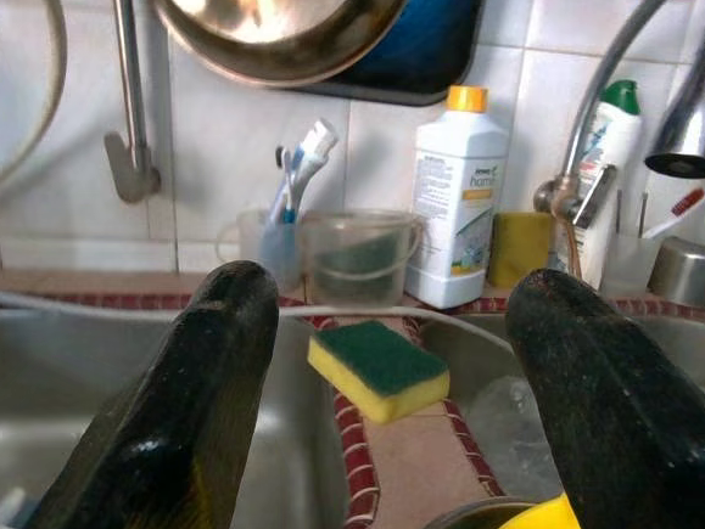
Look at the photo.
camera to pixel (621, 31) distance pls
484 mm
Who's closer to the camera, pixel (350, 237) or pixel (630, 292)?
pixel (350, 237)
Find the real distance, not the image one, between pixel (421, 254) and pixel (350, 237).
96 mm
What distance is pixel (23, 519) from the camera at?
357 mm
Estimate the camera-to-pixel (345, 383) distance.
371 mm
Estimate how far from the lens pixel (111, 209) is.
540 mm
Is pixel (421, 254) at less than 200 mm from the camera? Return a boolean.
false
